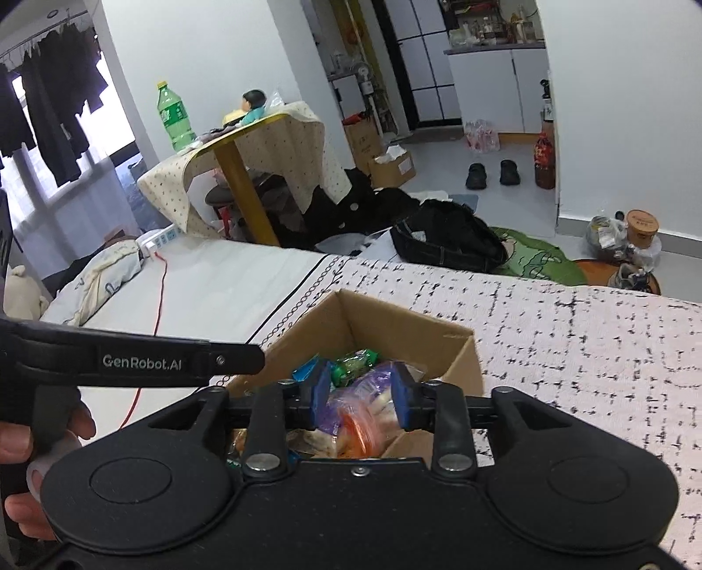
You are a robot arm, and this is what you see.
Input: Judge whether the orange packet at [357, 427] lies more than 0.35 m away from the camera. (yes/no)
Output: no
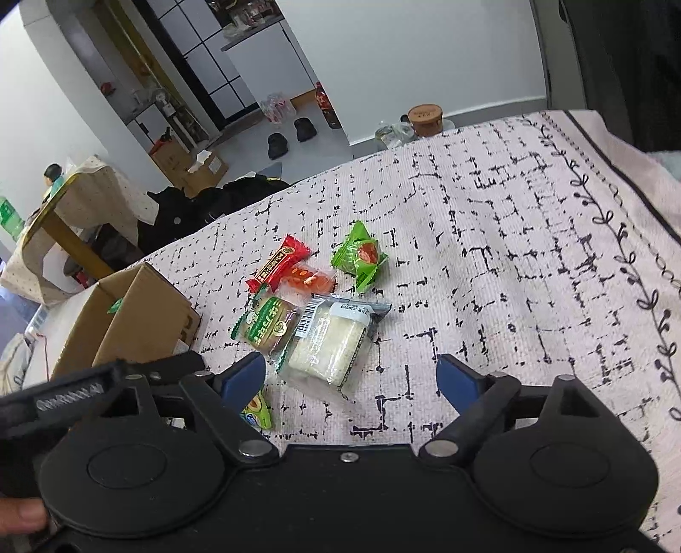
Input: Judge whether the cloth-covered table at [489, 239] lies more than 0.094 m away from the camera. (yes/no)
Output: yes
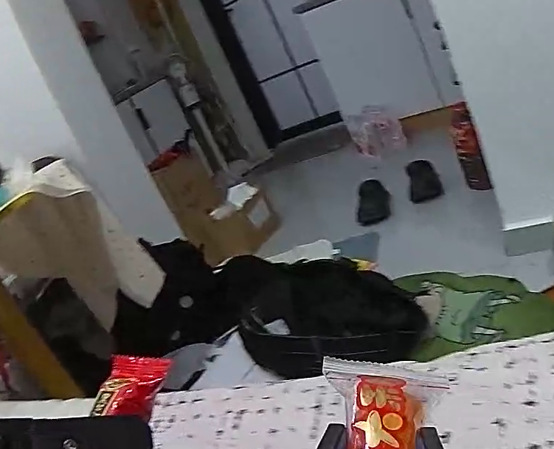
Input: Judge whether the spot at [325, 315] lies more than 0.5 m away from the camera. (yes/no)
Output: yes
